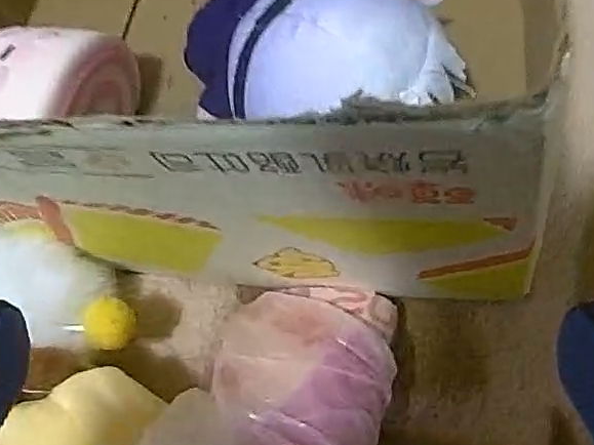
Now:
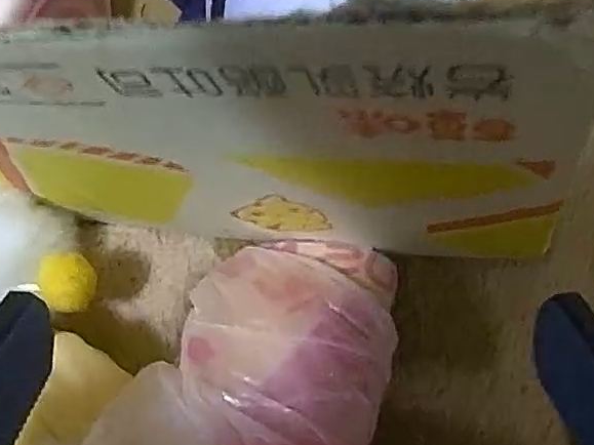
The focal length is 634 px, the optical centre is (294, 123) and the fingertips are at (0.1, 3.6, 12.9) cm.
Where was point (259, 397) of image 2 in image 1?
[279, 415]
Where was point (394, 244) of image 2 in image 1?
[393, 288]
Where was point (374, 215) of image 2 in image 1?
[375, 263]
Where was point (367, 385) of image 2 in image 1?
[371, 405]
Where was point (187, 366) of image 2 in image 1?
[218, 390]
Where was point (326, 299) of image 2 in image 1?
[335, 335]
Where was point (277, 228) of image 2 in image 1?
[292, 275]
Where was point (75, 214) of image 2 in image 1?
[113, 265]
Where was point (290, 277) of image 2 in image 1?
[304, 317]
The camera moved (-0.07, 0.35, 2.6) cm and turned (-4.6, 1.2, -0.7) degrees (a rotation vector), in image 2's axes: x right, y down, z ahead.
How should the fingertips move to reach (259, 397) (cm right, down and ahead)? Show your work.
Match in image 1: (279, 415)
Lens distortion: too large to triangulate
Estimated depth ≈ 11.2 cm
Right of the camera ≈ -0.7 cm
Down from the camera ≈ 5.2 cm
Offset = (right, down, depth) - fingertips = (-0.7, 5.2, 11.2) - (0.1, 3.6, 12.9) = (-0.8, 1.6, -1.7) cm
Between the fingers? maybe
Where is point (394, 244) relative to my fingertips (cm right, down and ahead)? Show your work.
Match in image 1: (393, 288)
Lens distortion: small
Corrected for the turn = (393, 288) rotated by (4.6, -1.2, 0.7) degrees = (376, 235)
Parallax in x = 376 - 394 = -18 px
Pixels from centre = 376 - 294 = 82 px
Depth = (focal length * move right - pixels from centre * move ahead) / parallax = (634 * (-0.07) - 82 * 2.6) / (-18) = (-44.38 - 213.2) / (-18) = -257.58 / (-18) = 14.3 cm
Right of the camera = (x - centre x) * depth / focal length = (394 - 294) * 14.3 / 634 = 2.3 cm
Down from the camera = (y - centre y) * depth / focal length = (244 - 123) * 14.3 / 634 = 2.7 cm
Offset = (right, down, depth) - fingertips = (2.3, 2.7, 14.3) - (0.1, 3.6, 12.9) = (2.2, -0.9, 1.4) cm
Between the fingers? no
